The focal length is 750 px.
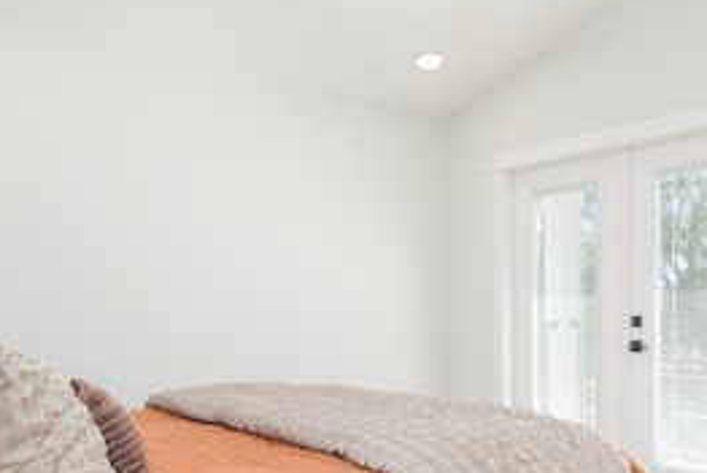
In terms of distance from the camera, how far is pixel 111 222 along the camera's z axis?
3905mm

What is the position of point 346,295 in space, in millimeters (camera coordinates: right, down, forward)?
(-8, 360, 4542)

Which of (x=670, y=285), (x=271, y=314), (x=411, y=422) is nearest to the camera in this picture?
(x=411, y=422)

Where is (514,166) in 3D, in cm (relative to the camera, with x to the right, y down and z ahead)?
(96, -41, 443)

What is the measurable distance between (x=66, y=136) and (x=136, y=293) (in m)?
0.75

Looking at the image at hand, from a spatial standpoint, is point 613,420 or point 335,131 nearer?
point 613,420

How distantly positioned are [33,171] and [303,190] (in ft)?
4.23

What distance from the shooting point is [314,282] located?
444cm

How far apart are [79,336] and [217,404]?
50.6 inches

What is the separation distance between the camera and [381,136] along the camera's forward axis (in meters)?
4.78

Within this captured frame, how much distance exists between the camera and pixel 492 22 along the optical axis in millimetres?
4019

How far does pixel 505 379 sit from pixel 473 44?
1.93 metres

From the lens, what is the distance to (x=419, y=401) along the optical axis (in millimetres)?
2548

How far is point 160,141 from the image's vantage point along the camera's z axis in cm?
407

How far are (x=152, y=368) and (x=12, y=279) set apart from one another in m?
0.70

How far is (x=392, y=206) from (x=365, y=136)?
0.44m

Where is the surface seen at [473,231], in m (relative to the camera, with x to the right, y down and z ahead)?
(0.78, -0.03, 4.77)

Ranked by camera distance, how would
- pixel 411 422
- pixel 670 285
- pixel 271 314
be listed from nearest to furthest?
pixel 411 422 < pixel 670 285 < pixel 271 314

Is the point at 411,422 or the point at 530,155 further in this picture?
the point at 530,155

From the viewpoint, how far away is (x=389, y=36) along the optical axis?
162 inches

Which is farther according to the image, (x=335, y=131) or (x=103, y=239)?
(x=335, y=131)

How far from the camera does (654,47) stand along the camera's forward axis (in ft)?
12.0

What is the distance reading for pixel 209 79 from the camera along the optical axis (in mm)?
4223
